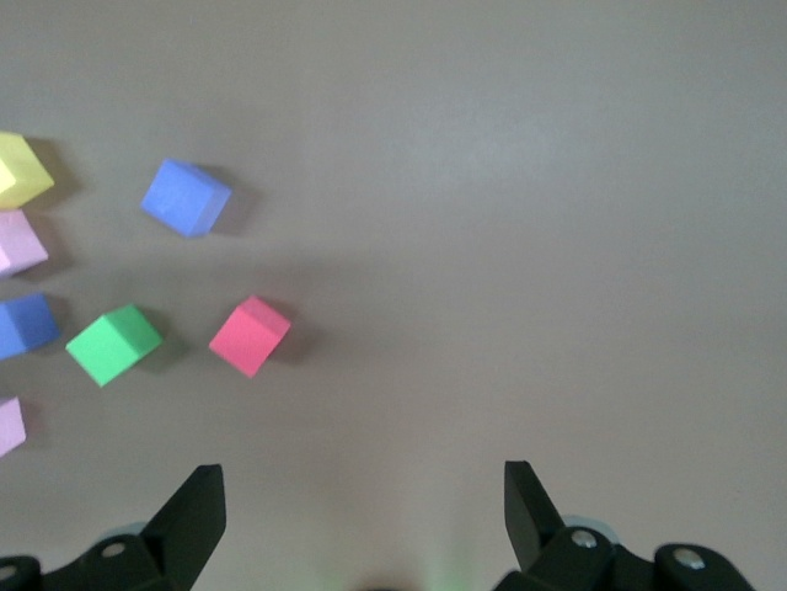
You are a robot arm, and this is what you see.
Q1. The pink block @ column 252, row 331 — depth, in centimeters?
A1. 53 centimeters

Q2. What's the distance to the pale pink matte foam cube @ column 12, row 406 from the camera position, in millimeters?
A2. 601 millimeters

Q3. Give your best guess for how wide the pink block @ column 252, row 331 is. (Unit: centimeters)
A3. 6 centimeters

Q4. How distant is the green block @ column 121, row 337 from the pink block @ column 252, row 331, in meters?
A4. 0.15 meters

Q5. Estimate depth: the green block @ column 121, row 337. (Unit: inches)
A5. 21 inches

